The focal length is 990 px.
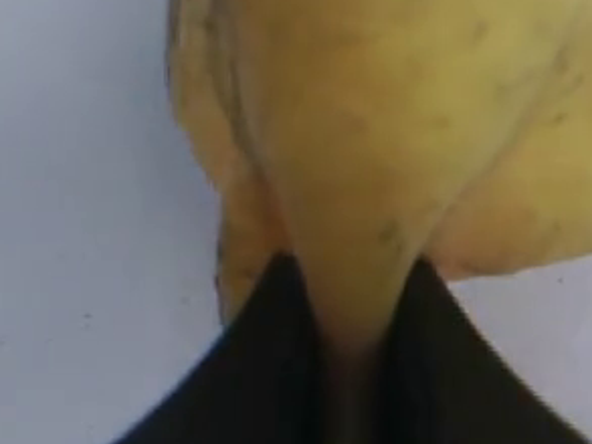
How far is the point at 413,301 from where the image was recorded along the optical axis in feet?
0.342

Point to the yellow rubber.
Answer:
[479,25]

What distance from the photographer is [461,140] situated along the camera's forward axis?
0.324ft

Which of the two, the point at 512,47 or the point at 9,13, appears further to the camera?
the point at 9,13

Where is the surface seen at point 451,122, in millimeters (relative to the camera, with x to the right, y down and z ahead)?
(15, -10, 97)

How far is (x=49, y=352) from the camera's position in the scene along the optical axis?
0.236 metres

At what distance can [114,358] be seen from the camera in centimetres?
23.1

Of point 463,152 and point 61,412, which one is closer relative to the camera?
point 463,152

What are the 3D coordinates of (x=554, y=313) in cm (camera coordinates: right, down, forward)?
(5.1, 1.8, 19.6)

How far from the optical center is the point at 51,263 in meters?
0.238

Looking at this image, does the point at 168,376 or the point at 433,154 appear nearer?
the point at 433,154

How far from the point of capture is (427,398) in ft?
0.279

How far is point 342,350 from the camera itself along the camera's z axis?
100 mm

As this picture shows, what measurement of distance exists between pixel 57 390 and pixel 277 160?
15.0 cm

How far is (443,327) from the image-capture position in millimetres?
98

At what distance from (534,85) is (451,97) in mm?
11

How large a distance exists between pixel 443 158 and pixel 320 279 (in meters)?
0.019
